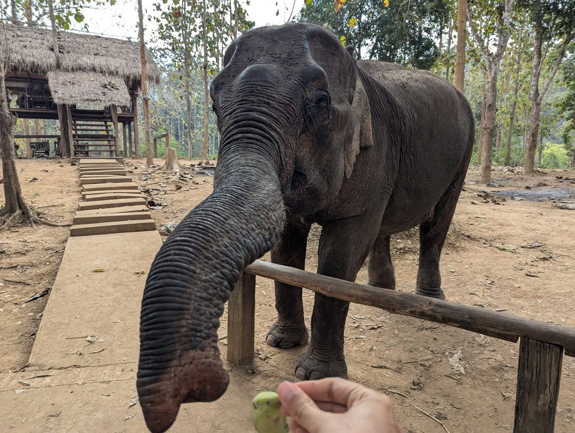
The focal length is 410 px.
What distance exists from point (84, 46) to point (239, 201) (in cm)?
2088

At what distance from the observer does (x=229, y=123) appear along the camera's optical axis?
6.37ft

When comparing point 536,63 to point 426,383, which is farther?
point 536,63

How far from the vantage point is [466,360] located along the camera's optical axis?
333cm

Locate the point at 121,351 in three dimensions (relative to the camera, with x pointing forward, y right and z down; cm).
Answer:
(309, -126, 102)

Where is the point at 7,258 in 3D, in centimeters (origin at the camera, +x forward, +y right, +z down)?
(510, -352, 52)

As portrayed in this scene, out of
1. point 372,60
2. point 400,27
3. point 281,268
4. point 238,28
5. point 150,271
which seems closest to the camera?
point 150,271

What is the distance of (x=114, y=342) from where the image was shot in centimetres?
320

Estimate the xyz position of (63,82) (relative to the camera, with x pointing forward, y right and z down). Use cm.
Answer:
(1684, -931, -556)

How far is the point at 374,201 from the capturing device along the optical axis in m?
2.78

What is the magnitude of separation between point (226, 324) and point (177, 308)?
2784 millimetres

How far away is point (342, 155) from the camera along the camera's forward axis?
2.29m

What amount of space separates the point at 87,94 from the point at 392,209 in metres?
17.2

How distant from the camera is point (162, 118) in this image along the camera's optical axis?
147 feet

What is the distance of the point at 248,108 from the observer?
1.90 m

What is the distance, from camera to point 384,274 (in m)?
4.50

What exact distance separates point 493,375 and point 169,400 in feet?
9.48

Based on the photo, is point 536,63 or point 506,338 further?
point 536,63

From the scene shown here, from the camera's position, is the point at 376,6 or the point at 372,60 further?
the point at 376,6

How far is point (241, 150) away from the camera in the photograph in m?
1.80

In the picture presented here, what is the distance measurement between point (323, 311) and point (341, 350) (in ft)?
1.16

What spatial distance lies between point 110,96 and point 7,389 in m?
17.1

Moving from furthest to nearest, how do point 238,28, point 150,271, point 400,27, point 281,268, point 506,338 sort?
point 238,28 > point 400,27 > point 281,268 > point 506,338 > point 150,271
